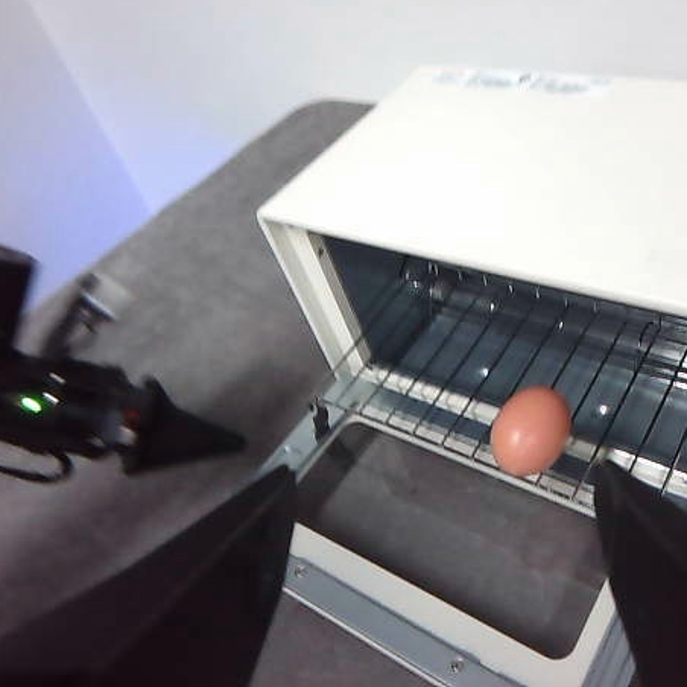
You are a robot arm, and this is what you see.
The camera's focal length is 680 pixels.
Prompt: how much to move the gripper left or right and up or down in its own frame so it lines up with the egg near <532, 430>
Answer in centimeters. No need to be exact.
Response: right: 5 centimeters and down: 14 centimeters

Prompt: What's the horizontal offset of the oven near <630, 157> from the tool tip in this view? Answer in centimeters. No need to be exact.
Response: right: 11 centimeters

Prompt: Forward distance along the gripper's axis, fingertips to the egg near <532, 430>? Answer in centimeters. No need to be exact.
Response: 26 centimeters

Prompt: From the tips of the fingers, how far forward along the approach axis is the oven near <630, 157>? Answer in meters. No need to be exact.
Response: 0.31 meters

